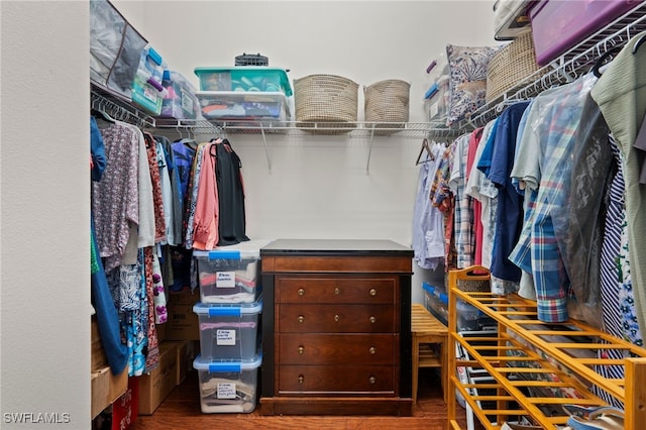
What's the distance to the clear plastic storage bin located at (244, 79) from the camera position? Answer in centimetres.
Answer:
Roughly 214.6 cm.
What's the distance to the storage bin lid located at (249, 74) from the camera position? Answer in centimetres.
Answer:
Roughly 213.9 cm.
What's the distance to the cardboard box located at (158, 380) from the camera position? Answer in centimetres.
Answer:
Roughly 202.9 cm.
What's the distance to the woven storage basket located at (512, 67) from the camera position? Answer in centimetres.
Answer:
Roughly 167.3 cm.
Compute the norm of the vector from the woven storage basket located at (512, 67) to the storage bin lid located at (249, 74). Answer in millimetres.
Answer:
Roughly 1340 mm.
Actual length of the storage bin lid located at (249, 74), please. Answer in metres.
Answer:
Roughly 0.533 m.
